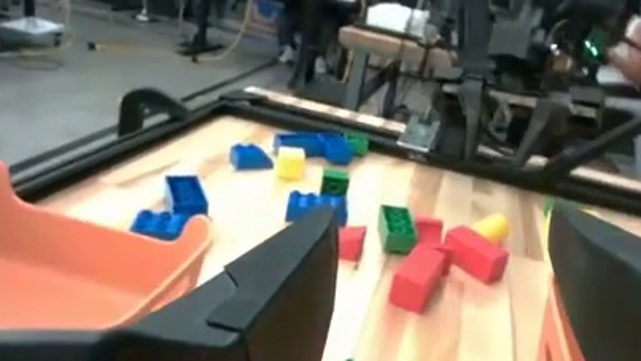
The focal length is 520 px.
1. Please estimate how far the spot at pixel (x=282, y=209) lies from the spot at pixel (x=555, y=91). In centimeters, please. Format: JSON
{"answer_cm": 31.7}
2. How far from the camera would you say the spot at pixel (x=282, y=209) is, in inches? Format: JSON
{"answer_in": 22.9}
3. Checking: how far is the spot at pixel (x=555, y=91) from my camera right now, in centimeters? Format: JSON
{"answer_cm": 49.4}
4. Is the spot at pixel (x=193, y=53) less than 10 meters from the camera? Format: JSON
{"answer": true}
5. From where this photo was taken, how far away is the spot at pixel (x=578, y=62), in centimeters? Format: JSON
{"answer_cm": 48.9}
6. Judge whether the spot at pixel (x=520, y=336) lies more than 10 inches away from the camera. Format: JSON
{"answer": true}
